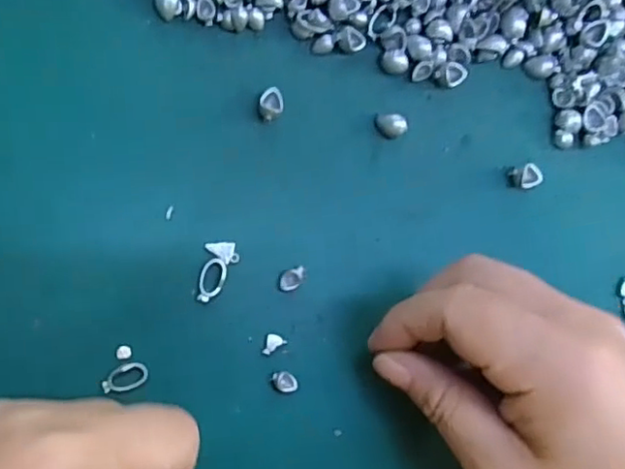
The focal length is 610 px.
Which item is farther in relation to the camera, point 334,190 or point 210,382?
point 334,190

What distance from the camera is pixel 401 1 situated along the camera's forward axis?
0.27 metres

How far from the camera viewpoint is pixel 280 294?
9.71 inches

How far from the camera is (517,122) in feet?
0.95

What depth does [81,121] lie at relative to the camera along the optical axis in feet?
0.76

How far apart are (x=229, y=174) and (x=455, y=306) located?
0.10m

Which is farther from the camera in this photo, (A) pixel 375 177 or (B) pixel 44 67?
(A) pixel 375 177

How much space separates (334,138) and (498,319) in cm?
10.3

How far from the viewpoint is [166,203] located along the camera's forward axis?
0.24m

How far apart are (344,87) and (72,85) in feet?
0.37

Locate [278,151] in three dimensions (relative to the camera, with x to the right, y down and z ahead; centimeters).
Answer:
(-1.6, -3.4, 25.4)

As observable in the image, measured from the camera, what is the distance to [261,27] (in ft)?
0.84

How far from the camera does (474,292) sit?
213 mm

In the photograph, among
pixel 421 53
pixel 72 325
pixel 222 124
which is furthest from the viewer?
pixel 421 53

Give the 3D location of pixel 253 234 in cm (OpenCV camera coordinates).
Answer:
(-2.6, 0.1, 24.6)

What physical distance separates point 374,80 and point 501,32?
59 millimetres

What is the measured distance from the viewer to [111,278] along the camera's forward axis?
22.9 cm

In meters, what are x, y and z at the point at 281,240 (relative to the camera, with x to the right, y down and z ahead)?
(-0.015, 0.003, 0.250)

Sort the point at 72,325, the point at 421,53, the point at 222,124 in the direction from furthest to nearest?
the point at 421,53, the point at 222,124, the point at 72,325

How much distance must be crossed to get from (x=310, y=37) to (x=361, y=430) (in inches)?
6.50

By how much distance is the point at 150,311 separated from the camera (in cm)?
23.1

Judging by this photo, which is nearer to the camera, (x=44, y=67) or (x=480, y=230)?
(x=44, y=67)

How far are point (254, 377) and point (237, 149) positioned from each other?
9.3cm
